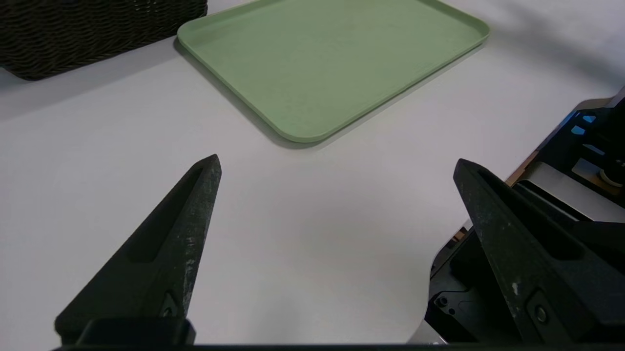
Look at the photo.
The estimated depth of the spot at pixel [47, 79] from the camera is 0.348 m.
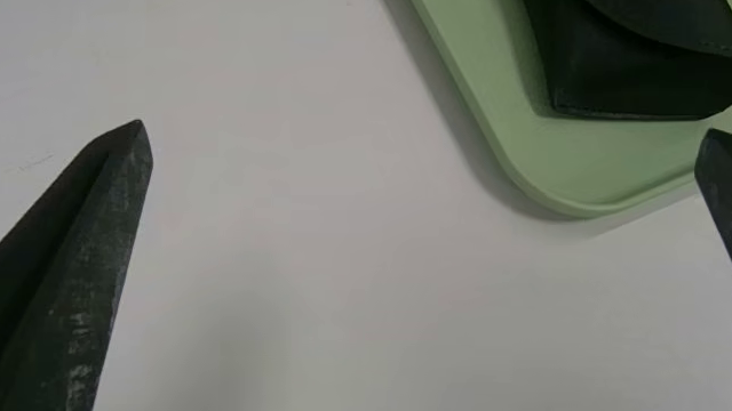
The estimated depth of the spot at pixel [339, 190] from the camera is 0.256 m.
